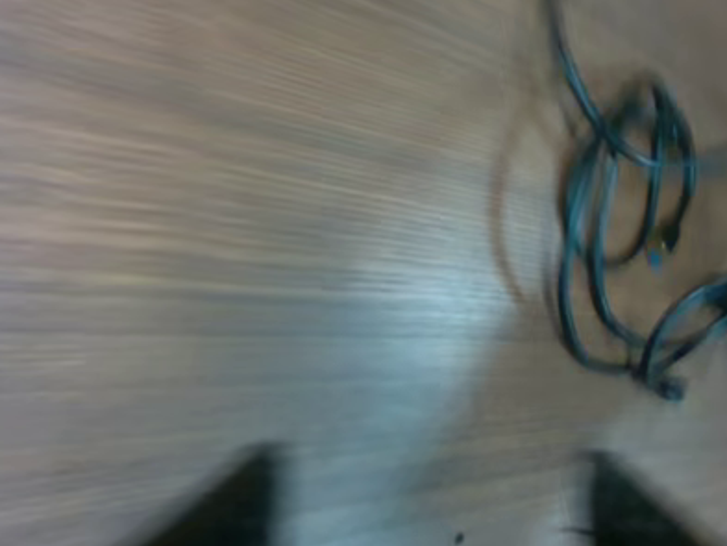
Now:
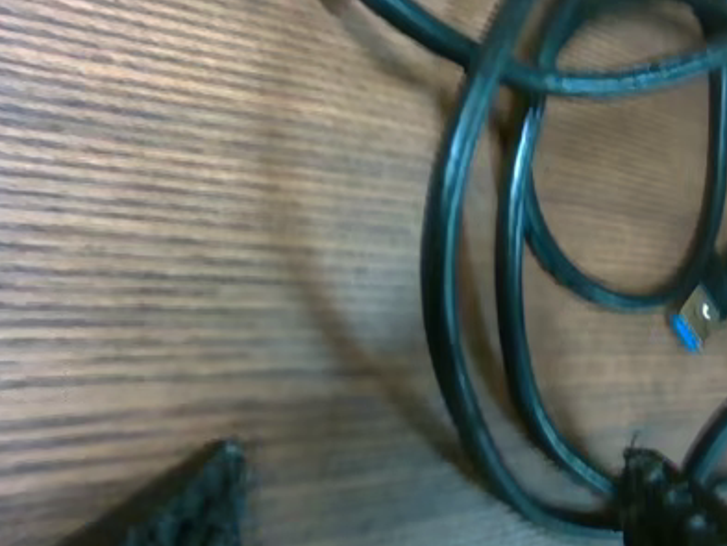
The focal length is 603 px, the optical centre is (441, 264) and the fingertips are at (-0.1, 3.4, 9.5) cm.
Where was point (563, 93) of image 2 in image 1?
[628, 155]
